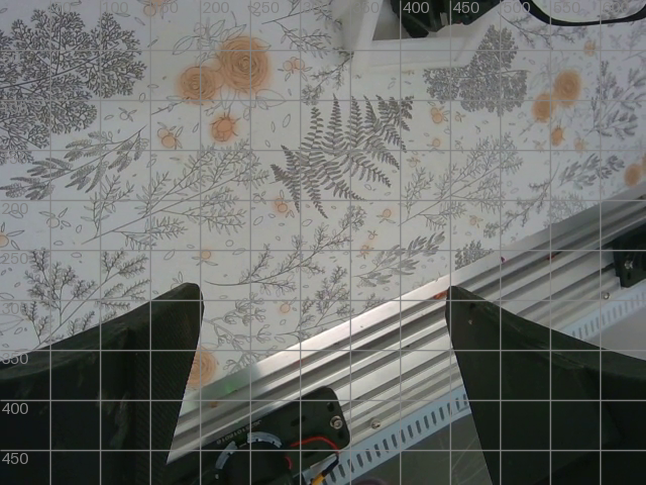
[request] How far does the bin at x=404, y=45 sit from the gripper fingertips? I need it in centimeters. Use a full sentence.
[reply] The bin at x=404, y=45 sits 26.6 cm from the gripper's fingertips.
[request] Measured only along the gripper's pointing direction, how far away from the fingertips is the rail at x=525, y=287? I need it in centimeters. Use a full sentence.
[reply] Only counting the approach direction, the rail at x=525, y=287 is forward of the fingertip plane by 18.6 cm.
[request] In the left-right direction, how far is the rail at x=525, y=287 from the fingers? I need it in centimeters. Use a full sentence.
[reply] The left/right gap between the gripper fingers and the rail at x=525, y=287 measures 24.5 cm right.
